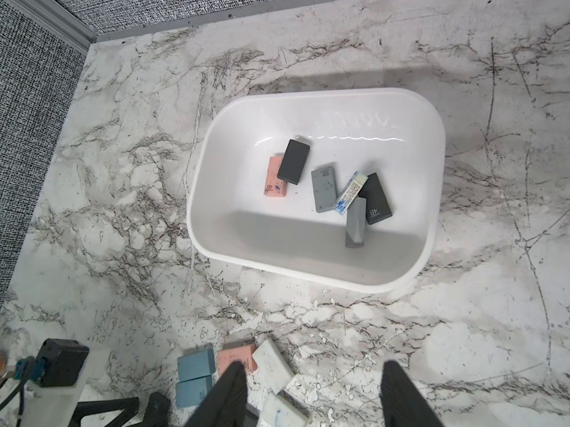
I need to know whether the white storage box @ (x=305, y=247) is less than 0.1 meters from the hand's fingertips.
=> No.
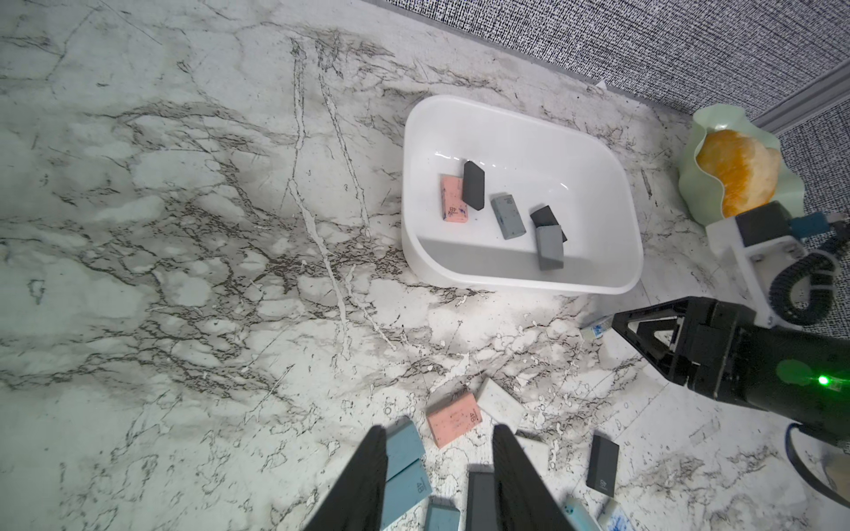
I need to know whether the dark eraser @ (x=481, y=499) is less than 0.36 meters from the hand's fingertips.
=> Yes.
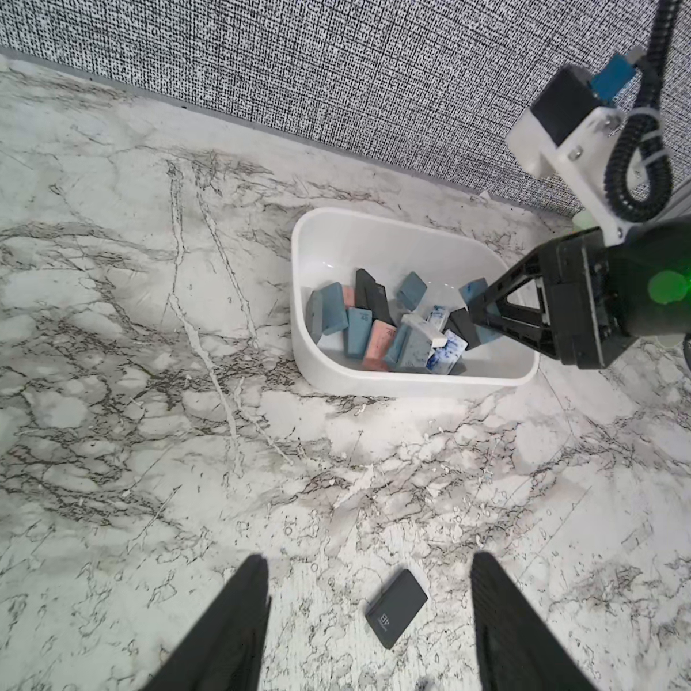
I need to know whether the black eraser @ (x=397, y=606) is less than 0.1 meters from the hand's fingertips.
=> No.
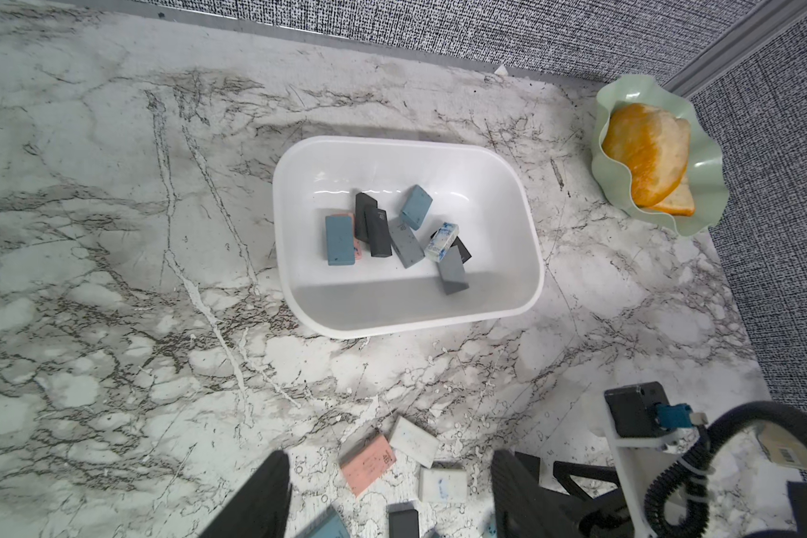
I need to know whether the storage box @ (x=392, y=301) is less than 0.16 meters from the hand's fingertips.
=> No.
